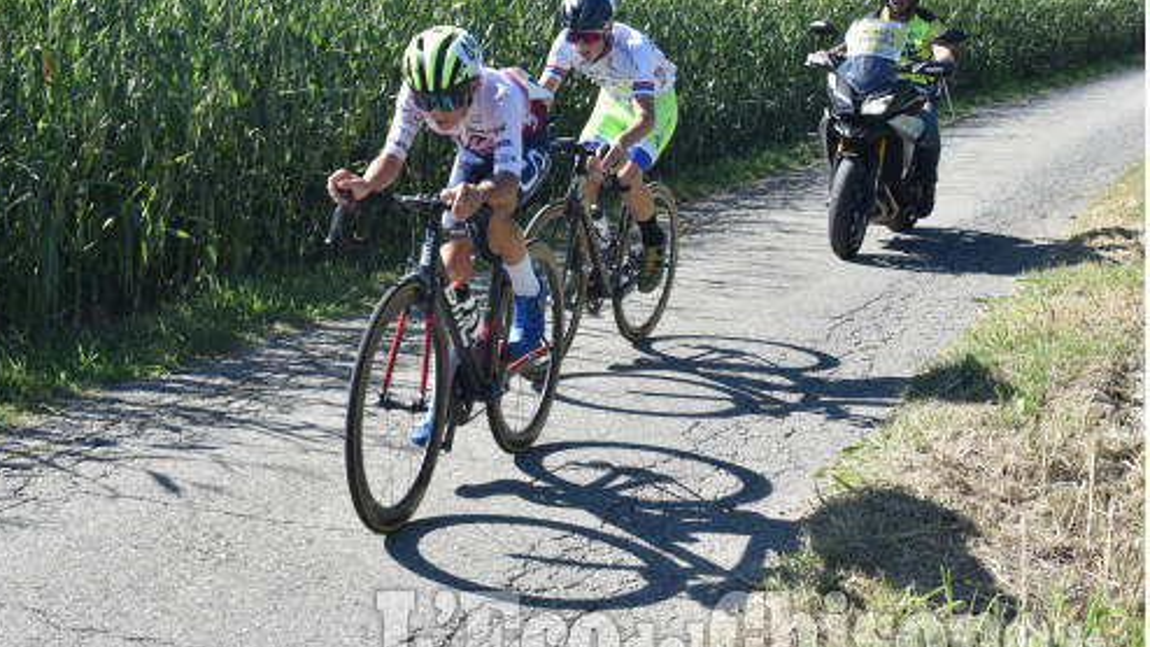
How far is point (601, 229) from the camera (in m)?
6.918
